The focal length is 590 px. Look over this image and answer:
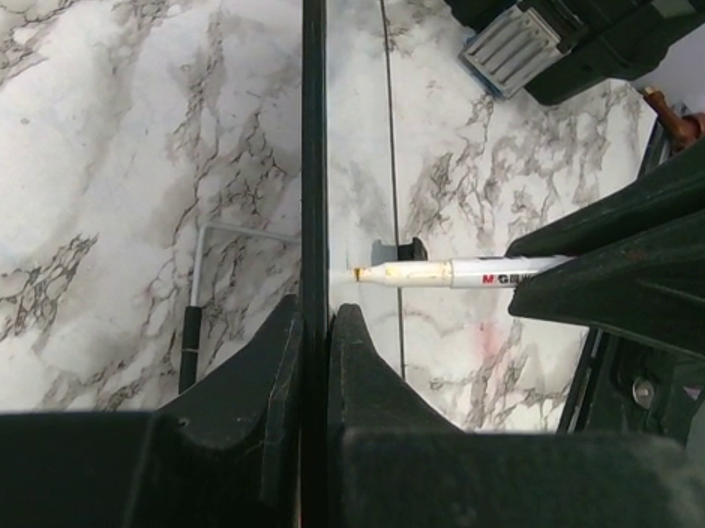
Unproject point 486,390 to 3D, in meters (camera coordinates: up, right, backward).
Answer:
(-0.101, 0.107, -0.472)

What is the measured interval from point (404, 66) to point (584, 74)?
171 mm

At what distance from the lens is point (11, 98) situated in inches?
13.44

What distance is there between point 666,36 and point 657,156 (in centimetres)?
24.4

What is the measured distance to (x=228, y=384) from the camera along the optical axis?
0.092m

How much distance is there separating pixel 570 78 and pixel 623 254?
0.443 m

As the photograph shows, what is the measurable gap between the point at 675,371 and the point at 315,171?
57.8 cm

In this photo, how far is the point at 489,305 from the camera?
496 millimetres

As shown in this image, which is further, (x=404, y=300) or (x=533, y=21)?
(x=533, y=21)

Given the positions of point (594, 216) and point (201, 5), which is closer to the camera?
point (594, 216)

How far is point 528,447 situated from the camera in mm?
35

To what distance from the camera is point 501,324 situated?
0.498 meters

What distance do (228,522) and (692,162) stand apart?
16.3cm

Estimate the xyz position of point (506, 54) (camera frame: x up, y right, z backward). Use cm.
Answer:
(19.3, 14.2, -53.8)

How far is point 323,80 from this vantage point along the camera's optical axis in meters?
0.138

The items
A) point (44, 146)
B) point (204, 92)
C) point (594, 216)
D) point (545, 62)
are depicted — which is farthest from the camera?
point (545, 62)

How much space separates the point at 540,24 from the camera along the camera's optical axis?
50.4cm

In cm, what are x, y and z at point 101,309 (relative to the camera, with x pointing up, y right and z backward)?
(-2.7, -14.6, -33.9)

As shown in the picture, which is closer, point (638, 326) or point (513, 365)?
point (638, 326)

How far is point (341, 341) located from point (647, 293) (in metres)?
0.109

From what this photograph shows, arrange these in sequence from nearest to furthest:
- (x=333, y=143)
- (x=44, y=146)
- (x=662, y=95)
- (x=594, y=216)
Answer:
(x=333, y=143) < (x=594, y=216) < (x=44, y=146) < (x=662, y=95)

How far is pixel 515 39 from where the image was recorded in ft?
1.718

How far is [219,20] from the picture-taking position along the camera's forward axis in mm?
431
